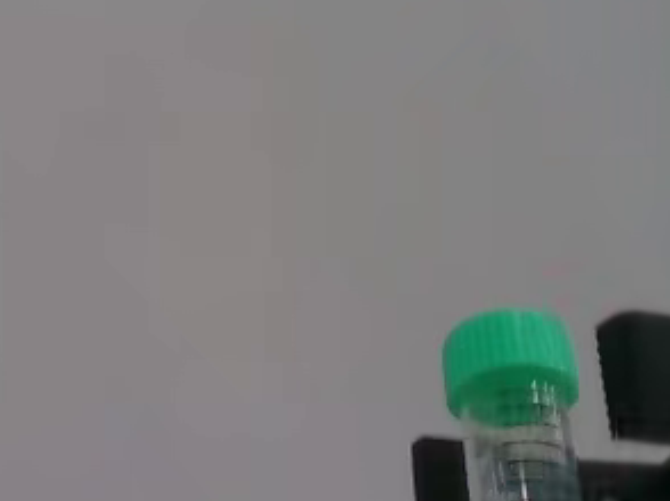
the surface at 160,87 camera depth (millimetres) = 459
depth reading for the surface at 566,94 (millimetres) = 566
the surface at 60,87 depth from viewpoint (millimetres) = 436
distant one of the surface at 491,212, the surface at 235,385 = surface at 491,212
